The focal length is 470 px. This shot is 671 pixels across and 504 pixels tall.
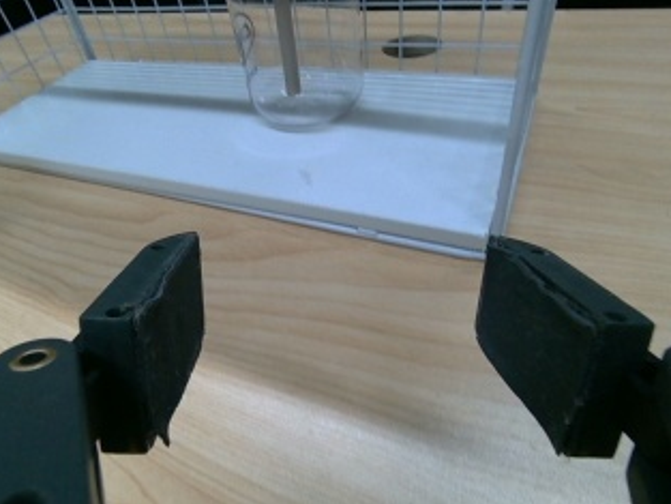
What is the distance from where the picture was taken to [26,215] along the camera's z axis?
0.927ft

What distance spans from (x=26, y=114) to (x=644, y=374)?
1.408 feet

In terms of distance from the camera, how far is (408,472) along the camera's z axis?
6.06 inches

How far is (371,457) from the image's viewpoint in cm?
15.8

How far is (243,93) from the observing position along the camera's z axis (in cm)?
33.2

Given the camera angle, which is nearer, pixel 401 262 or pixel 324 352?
pixel 324 352

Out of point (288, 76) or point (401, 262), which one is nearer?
point (401, 262)

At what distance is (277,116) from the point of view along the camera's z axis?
0.275 meters

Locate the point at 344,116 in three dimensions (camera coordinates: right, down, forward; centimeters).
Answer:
(0.5, -8.4, 28.9)

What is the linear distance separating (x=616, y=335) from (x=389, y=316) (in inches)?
5.26

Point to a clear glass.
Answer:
(294, 65)

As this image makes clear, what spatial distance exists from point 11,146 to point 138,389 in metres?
0.340

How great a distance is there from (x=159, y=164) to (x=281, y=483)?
20.1 centimetres

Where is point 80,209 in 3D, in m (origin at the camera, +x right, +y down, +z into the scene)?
(-0.160, -0.027, 0.281)

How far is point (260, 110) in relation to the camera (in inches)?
11.20

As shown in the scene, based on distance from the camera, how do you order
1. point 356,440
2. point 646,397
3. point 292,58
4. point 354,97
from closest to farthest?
1. point 646,397
2. point 356,440
3. point 292,58
4. point 354,97

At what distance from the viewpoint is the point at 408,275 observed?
8.43 inches

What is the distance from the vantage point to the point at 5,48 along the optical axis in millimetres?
546
